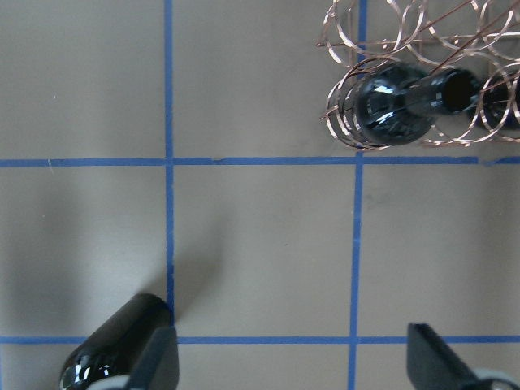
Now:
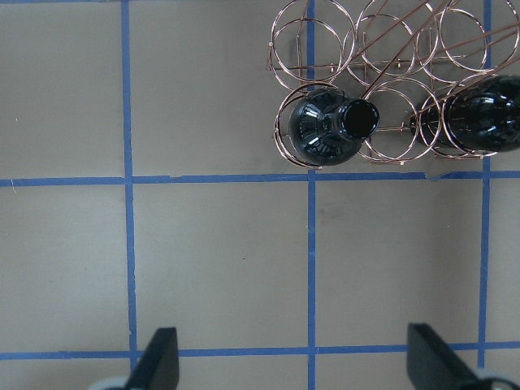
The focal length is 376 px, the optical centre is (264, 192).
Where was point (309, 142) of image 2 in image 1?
[377, 119]
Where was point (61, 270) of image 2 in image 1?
[99, 253]
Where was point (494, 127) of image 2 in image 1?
out of view
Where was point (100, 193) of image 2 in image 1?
[139, 175]
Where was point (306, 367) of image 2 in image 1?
[347, 357]
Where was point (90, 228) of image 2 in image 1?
[129, 210]
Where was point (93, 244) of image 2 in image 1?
[131, 227]
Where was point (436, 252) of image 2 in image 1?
[487, 241]
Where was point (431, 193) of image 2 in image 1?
[484, 180]
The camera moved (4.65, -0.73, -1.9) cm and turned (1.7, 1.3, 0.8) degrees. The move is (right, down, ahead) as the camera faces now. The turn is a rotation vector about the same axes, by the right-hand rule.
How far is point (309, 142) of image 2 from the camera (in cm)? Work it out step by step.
Match in image 1: (377, 119)
Lens distortion: small
With the camera's turn undone = (377, 119) rotated by (-1.7, -1.3, -0.8) degrees = (366, 129)
Shift in x = 366 - 309 = 57 px
Pixels from centre = 366 - 264 = 102 px
Depth = (focal length * move right - pixels from centre * move ahead) / shift = (376 * 4.65 - 102 * (-1.9)) / 57 = (1748.4 - (-193.8)) / 57 = 1942.2 / 57 = 34.1 cm
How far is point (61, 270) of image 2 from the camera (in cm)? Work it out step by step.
Match in image 1: (99, 253)
Lens distortion: small
With the camera's turn undone = (99, 253) rotated by (-1.7, -1.3, -0.8) degrees = (89, 268)
Shift in x = 89 - 61 = 28 px
Pixels from centre = 89 - 264 = -175 px
Depth = (focal length * move right - pixels from centre * move ahead) / shift = (376 * 4.65 - (-175) * (-1.9)) / 28 = (1748.4 - 332.5) / 28 = 1415.9 / 28 = 50.6 cm
